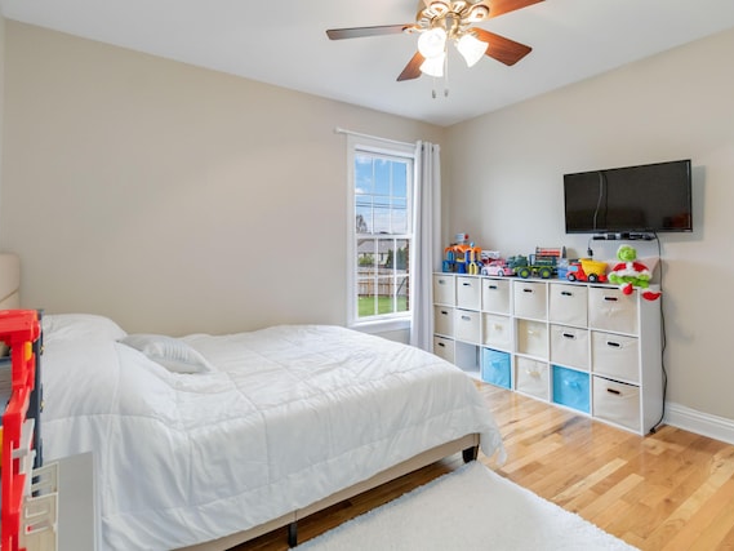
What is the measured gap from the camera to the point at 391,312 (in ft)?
13.3

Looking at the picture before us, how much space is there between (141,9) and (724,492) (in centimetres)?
413

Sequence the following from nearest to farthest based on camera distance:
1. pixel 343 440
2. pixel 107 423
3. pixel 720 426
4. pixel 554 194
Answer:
pixel 107 423
pixel 343 440
pixel 720 426
pixel 554 194

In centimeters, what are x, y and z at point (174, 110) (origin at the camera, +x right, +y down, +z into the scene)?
(-141, -121, 275)

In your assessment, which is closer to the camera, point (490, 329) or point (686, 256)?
point (686, 256)

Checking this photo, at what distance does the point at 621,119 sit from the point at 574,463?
2.55 m

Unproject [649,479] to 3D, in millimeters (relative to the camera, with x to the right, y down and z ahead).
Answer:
(1543, 1114, 2104)

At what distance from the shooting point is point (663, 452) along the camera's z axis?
2395 millimetres

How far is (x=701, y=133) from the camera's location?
2.62 m

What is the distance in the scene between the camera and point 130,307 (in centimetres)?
261

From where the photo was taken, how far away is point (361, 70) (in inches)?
116

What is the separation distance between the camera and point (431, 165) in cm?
402

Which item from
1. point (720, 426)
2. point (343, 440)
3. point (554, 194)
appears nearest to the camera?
point (343, 440)

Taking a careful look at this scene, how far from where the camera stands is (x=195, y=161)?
2837mm

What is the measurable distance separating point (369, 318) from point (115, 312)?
85.9 inches

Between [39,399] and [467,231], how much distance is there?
3959mm

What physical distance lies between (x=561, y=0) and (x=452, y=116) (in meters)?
1.88

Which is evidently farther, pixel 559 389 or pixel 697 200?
pixel 559 389

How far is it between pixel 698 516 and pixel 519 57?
246 centimetres

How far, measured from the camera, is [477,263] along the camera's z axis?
150 inches

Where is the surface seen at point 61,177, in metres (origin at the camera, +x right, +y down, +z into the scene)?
(-1.96, -0.63, 2.39)

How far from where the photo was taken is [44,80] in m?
2.34

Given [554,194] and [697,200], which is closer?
[697,200]
